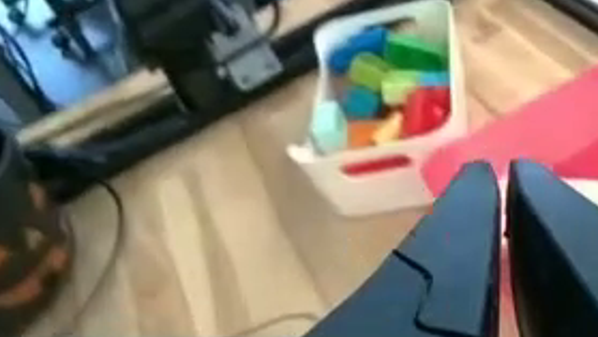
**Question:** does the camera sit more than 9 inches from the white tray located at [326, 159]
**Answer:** yes

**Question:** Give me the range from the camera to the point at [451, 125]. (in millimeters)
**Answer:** It's 528 millimeters away.

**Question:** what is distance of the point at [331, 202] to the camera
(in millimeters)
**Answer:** About 633 millimeters.

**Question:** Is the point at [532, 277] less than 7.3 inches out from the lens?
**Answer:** yes

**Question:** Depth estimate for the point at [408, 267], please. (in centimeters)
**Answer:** About 7.3 centimeters from the camera.

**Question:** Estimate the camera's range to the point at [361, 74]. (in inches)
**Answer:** I'd say 25.6 inches.

